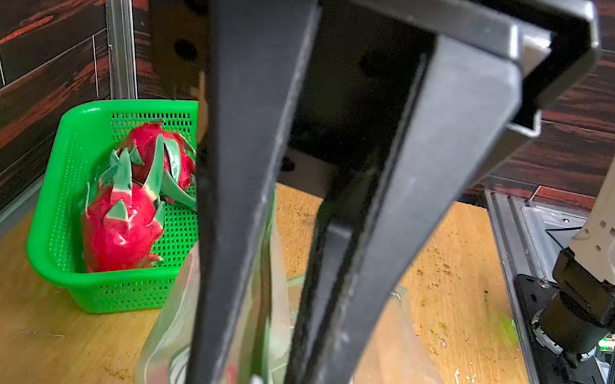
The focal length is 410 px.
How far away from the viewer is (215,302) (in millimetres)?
84

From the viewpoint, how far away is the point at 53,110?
24.43 inches

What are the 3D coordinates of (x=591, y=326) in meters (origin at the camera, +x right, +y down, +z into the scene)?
(0.306, 0.141, 0.505)

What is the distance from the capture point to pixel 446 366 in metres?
0.512

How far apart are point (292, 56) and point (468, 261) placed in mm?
639

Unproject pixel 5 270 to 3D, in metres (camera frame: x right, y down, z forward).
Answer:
(-0.383, 0.093, 0.465)

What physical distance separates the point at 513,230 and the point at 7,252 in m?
0.774

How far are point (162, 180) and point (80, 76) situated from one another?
0.284 metres

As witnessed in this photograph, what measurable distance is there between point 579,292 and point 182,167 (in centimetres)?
49.7

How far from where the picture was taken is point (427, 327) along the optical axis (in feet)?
1.807

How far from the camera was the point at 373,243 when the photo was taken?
86 mm

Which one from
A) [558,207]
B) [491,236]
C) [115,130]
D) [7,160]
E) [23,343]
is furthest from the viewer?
[558,207]

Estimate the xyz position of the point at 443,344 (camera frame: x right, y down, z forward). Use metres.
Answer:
(0.163, 0.178, 0.535)

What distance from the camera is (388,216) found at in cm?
8.6

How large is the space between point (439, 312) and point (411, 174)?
535 mm

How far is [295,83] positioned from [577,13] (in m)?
0.068

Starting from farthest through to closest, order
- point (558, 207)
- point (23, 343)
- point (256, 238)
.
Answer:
point (558, 207) → point (23, 343) → point (256, 238)

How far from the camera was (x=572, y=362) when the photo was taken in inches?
20.99

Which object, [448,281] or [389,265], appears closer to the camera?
[389,265]

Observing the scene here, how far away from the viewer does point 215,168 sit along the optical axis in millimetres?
86

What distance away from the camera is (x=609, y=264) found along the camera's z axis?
18.05 inches

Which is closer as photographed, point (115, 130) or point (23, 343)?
point (23, 343)

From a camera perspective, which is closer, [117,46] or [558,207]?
[117,46]
